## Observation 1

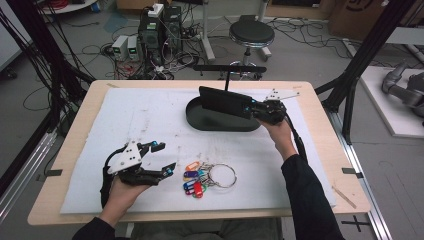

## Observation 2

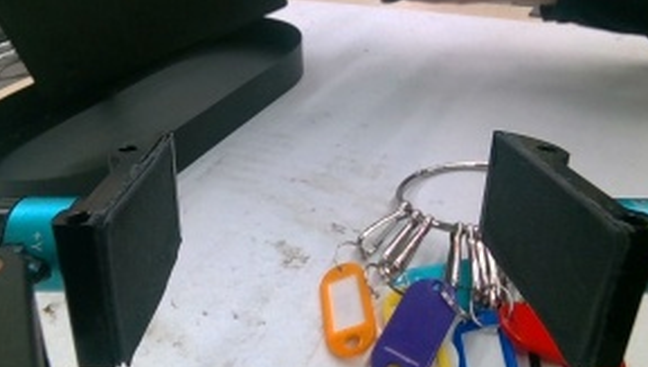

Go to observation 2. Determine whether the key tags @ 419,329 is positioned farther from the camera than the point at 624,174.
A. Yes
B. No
B
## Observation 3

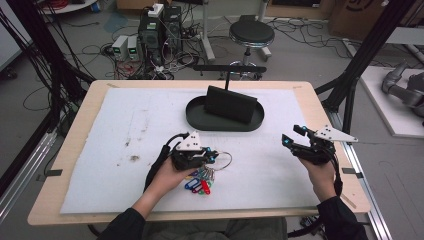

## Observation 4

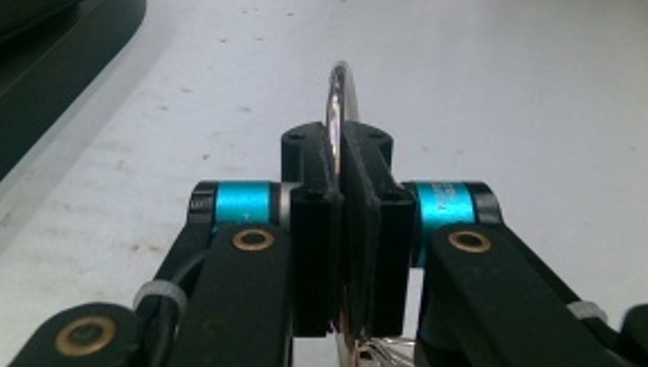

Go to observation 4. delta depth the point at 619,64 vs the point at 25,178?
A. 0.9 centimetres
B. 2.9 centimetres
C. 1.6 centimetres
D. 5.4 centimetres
D
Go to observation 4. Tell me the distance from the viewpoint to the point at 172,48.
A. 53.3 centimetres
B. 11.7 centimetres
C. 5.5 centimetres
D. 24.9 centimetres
D
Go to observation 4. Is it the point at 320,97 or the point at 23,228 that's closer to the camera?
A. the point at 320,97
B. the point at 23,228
B
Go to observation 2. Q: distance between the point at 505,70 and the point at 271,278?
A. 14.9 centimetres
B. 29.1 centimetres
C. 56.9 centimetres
B
